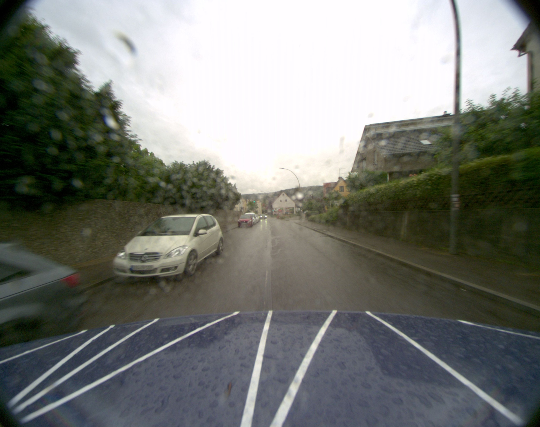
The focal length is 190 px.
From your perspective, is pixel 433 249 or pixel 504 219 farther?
pixel 433 249

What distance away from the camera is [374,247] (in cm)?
826

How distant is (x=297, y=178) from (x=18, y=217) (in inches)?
1309

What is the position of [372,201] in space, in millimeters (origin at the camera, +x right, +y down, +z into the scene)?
(5950, -850, 11082)

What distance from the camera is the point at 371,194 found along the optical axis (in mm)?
11226

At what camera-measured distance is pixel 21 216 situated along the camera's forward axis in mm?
4889

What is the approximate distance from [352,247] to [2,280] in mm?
9160

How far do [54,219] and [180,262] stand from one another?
15.0 ft

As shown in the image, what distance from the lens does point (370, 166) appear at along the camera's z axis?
2240 centimetres

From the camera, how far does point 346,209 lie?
48.4ft

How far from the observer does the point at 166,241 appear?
15.6 ft

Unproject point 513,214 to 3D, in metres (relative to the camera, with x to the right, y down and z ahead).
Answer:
(5.86, -0.04, 4.59)

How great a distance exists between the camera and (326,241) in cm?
1083

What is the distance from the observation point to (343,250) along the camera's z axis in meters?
8.34

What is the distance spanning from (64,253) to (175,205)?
8.40 meters

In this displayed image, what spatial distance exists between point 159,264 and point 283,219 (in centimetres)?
4011

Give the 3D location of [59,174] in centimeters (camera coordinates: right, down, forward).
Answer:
(-499, -97, 447)

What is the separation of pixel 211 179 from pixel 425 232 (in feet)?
54.1

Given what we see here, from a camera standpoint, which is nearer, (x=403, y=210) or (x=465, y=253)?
(x=465, y=253)

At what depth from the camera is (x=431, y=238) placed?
675cm

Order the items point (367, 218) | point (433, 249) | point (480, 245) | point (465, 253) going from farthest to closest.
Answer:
1. point (367, 218)
2. point (433, 249)
3. point (465, 253)
4. point (480, 245)

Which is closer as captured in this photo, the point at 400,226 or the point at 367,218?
the point at 400,226

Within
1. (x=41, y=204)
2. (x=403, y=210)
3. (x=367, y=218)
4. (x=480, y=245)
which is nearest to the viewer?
(x=41, y=204)
